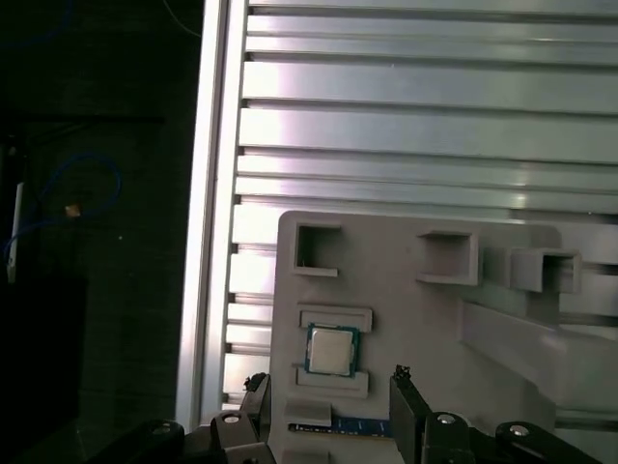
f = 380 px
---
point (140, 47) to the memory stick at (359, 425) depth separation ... 96 centimeters.
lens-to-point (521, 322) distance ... 20 centimeters.
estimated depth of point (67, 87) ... 125 centimeters.
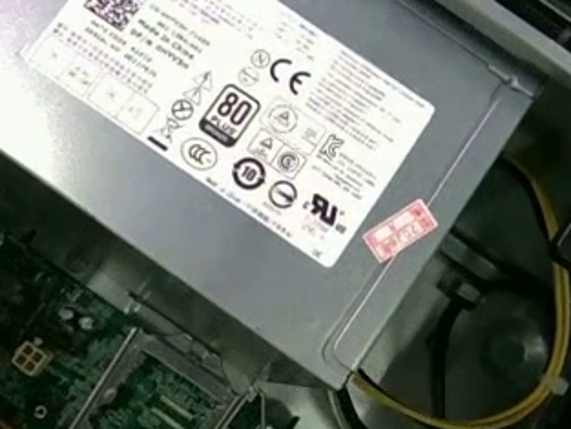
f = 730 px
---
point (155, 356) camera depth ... 27 centimeters.
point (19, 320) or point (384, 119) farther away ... Point (19, 320).
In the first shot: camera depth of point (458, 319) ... 29 centimeters.
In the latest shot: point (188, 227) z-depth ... 15 centimeters.
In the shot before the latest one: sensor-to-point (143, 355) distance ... 119 centimeters.
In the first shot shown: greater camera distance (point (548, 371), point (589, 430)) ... Point (589, 430).
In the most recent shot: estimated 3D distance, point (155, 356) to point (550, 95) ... 17 centimeters.
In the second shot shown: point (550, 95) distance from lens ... 18 centimeters.
